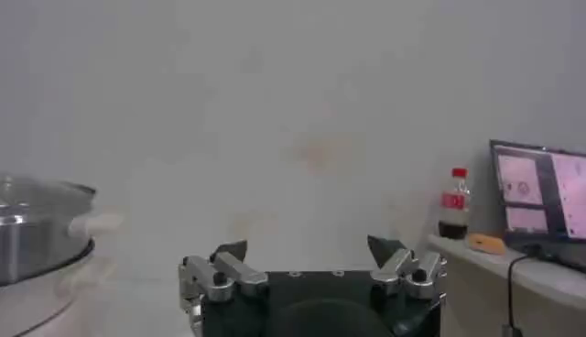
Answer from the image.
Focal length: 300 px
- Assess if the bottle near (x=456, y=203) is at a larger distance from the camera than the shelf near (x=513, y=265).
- yes
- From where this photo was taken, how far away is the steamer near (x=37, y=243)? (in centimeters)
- Estimated at 29.4 centimeters.
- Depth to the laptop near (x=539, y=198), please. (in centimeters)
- Close to 76.1 centimeters.
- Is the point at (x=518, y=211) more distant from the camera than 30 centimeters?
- yes
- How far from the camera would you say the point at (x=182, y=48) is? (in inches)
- Estimated at 24.8 inches.
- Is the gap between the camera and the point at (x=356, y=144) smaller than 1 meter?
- yes
